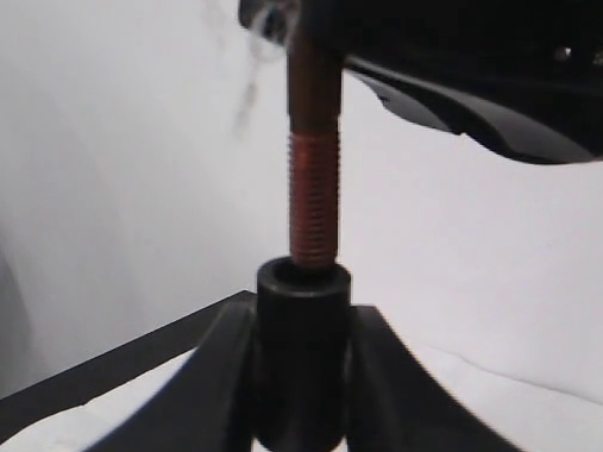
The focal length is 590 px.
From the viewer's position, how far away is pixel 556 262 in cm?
67.4

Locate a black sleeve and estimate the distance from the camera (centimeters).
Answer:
[301,382], 10.5 centimeters

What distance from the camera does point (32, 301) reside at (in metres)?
1.297

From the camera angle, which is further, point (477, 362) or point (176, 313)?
point (176, 313)

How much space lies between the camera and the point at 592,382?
0.682 meters

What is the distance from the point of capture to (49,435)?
0.568 m

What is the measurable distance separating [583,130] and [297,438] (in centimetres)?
8.1

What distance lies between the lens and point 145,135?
0.999 m

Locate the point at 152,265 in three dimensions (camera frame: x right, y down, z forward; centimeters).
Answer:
(-26.7, 7.1, 105.9)

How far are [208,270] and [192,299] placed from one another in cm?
7.0

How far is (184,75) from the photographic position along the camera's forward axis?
0.921 m

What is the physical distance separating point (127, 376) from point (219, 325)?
0.630m

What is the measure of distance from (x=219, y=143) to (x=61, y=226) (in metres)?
0.472

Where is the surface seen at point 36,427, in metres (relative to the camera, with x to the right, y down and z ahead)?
(-0.253, 0.192, 0.576)

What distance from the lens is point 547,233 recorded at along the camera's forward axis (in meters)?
0.672

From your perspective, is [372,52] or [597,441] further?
[597,441]

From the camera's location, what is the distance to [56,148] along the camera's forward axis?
3.753ft

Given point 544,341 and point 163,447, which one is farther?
point 544,341

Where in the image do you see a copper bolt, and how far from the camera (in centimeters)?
(315,201), 10.1 centimeters
